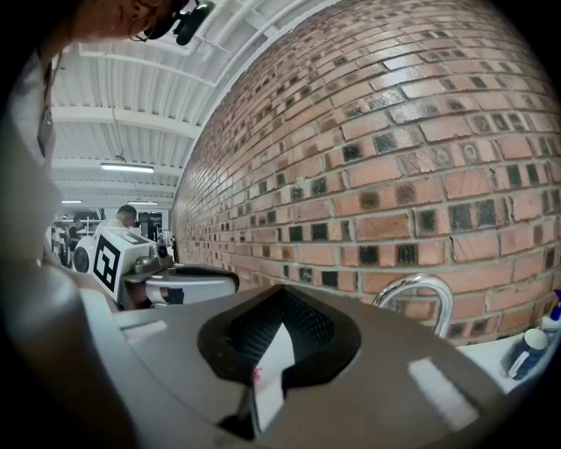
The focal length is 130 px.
pixel <307, 149> depth value - 358 millimetres
pixel <293, 306> depth (from camera) - 89 millimetres
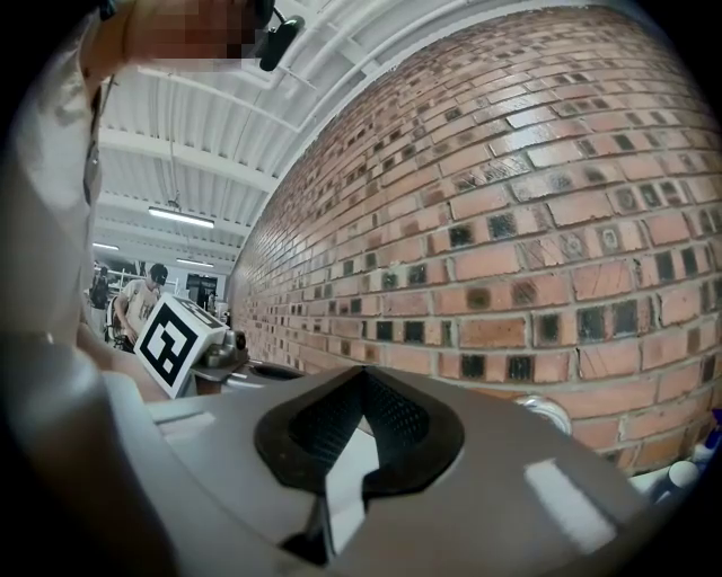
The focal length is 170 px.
pixel <496, 216> depth value - 251 millimetres
pixel <448, 396> depth (from camera) - 65 millimetres
